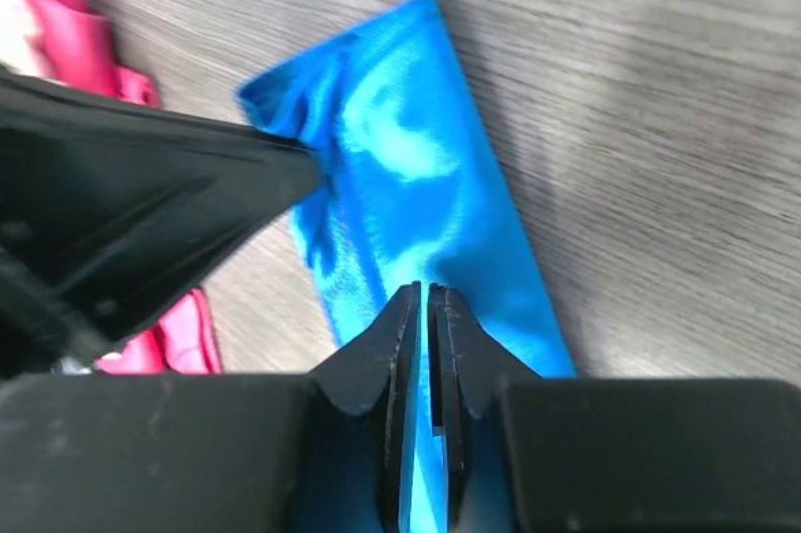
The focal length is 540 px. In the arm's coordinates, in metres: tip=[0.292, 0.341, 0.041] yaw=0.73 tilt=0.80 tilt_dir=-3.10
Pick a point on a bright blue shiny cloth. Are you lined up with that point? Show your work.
Bright blue shiny cloth: pixel (413, 205)
Spot straight below the gripper: (435, 294)
Offset right in the picture ≈ -0.015 m
Offset up in the picture ≈ 0.021 m
Picture right, in the arm's axes = (cos(yaw), sin(yaw)) = (cos(0.73), sin(0.73)) = (0.745, 0.667)
Picture up, in the arm's axes = (-sin(yaw), cos(yaw)) = (-0.667, 0.745)
Move = offset right × picture right + offset up × picture up = -0.015 × (0.745, 0.667) + 0.021 × (-0.667, 0.745) = (-0.025, 0.006) m
New position = tip + move = (0.292, 0.341) + (-0.025, 0.006) = (0.267, 0.347) m
Length of the move = √((-0.025)² + 0.006²) = 0.026 m
Lined up (within 0.02 m)? 0.026 ≥ 0.02, so no
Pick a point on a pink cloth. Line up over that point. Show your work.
Pink cloth: pixel (73, 37)
Spot straight below the gripper: (435, 294)
Offset right in the picture ≈ -0.215 m
Offset up in the picture ≈ 0.062 m
Picture right, in the arm's axes = (cos(yaw), sin(yaw)) = (cos(0.73), sin(0.73)) = (0.745, 0.667)
Picture up, in the arm's axes = (-sin(yaw), cos(yaw)) = (-0.667, 0.745)
Move = offset right × picture right + offset up × picture up = -0.215 × (0.745, 0.667) + 0.062 × (-0.667, 0.745) = (-0.202, -0.097) m
New position = tip + move = (0.292, 0.341) + (-0.202, -0.097) = (0.090, 0.244) m
Length of the move = √((-0.202)² + (-0.097)²) = 0.224 m
Lined up before moving (within 0.02 m)? 0.224 ≥ 0.02, so no
